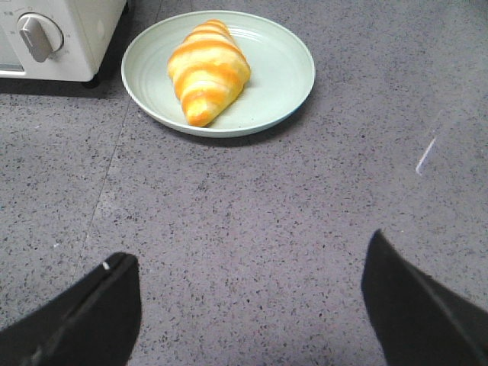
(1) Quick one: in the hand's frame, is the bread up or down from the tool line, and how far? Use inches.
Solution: 1.5 in up.
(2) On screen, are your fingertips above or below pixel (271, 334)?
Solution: Above.
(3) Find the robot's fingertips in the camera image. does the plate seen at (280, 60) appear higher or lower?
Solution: Higher.
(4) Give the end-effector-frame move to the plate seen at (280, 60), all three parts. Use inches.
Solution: 1.5 in to the right, 1.7 in up, 13.5 in forward.
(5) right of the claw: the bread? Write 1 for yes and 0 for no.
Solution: 0
